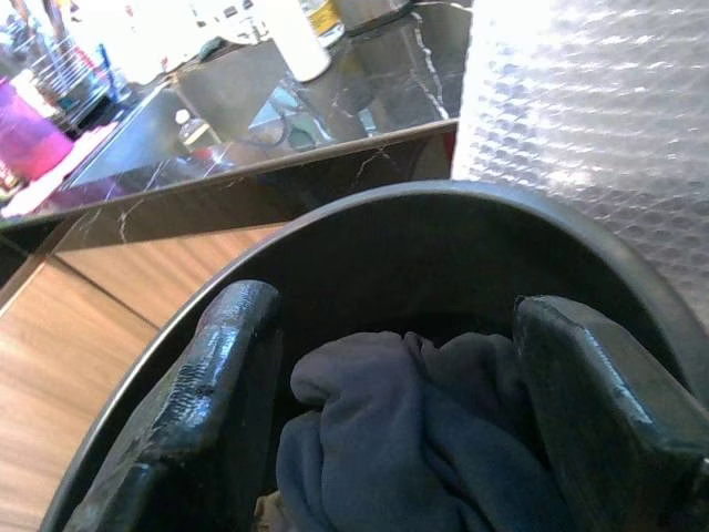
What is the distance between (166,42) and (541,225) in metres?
1.098

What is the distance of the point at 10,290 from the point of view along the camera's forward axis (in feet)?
2.839

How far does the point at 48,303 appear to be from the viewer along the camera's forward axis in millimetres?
886

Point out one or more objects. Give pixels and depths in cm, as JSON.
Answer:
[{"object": "grey crumpled garment", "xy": [410, 443], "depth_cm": 18.2}]

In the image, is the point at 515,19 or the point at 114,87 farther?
the point at 114,87

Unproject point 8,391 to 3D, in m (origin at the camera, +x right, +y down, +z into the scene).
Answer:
(-0.660, 0.236, 0.846)

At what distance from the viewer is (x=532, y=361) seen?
0.095 m

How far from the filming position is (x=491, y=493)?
163 mm

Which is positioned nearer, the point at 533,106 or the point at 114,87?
the point at 533,106

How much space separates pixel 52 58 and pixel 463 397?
1.292 meters

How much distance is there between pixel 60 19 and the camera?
107.9cm

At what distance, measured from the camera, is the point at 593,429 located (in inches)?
2.75

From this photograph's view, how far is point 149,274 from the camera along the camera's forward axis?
2.907 feet

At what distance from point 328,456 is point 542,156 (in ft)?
0.544

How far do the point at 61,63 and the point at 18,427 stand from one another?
2.728 ft

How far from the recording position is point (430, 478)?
0.562ft

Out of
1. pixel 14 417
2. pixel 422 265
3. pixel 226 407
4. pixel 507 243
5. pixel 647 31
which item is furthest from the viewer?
pixel 14 417

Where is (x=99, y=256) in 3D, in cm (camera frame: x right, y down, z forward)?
(-51.5, -1.9, 89.1)
